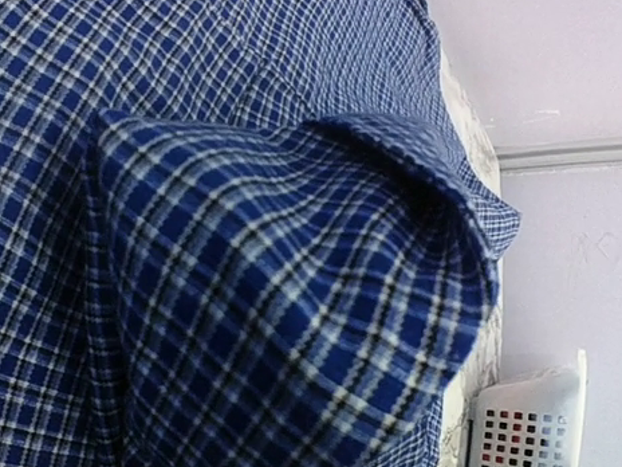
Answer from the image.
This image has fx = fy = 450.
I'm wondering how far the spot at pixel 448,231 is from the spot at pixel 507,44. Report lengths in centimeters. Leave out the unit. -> 41.2
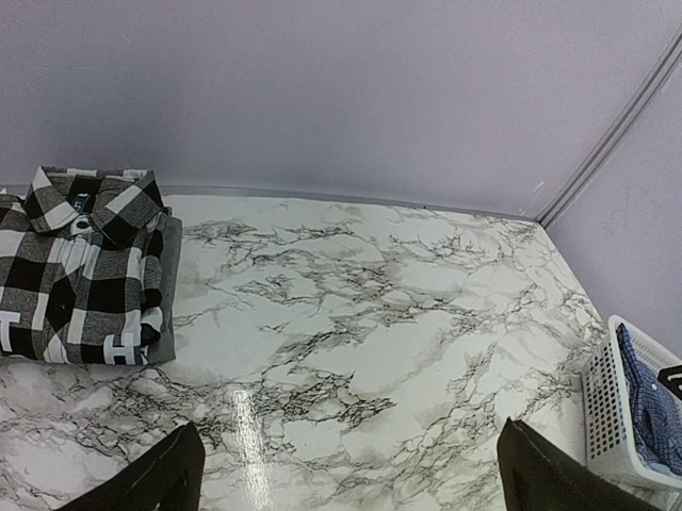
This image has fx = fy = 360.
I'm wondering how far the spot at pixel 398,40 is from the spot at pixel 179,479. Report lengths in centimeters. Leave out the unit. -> 47.9
